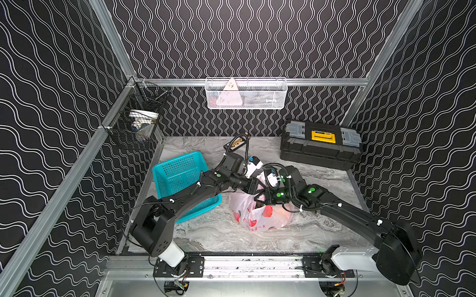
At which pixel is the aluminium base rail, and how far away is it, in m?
(230, 267), 0.769 m
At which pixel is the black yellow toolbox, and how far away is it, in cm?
(344, 144), 95.5 cm
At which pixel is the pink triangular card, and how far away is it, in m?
(224, 98), 0.889 m
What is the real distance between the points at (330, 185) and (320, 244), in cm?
33.4
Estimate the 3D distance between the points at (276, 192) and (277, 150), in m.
0.507
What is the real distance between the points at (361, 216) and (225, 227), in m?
0.568
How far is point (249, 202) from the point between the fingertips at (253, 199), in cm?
3.4
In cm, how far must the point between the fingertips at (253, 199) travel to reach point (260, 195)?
3.9
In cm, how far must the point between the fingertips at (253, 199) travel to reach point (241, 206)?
7.3
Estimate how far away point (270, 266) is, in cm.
77.3
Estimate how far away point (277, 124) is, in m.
1.198
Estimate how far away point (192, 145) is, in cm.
119.5
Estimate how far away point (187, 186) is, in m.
0.547
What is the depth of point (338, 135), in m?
0.992
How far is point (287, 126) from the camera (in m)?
1.045
